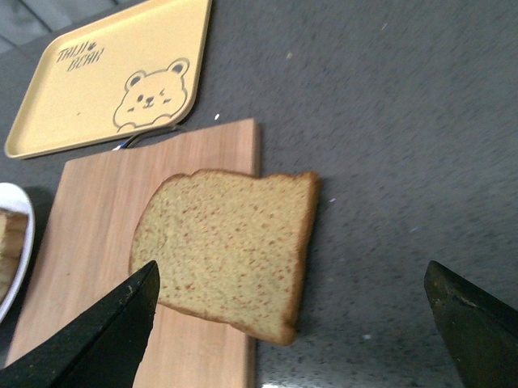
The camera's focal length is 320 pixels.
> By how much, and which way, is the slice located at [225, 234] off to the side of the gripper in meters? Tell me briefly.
From here, 0.033 m to the left.
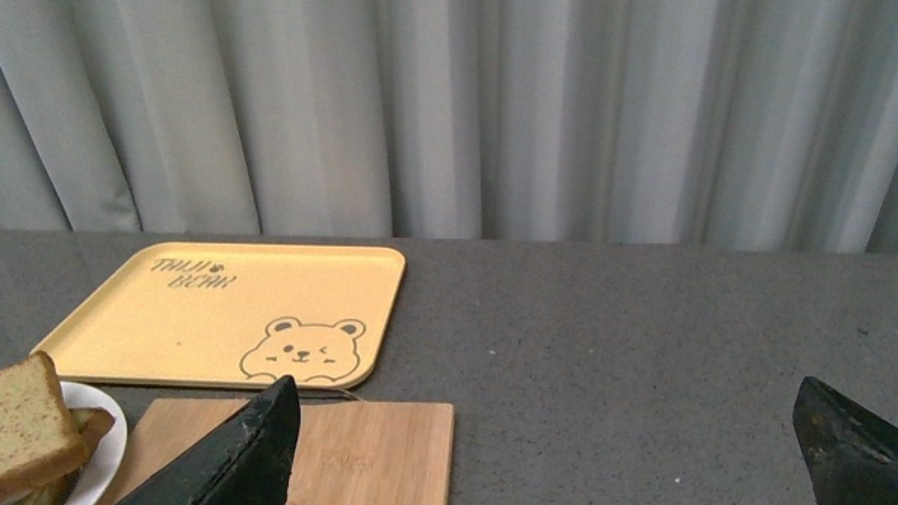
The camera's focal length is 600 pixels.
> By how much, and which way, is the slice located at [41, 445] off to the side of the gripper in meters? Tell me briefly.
From here, 0.280 m to the left.
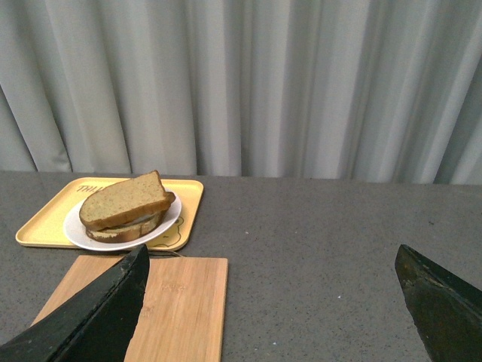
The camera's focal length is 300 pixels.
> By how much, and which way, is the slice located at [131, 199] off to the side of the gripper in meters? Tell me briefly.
From here, 0.195 m to the left.
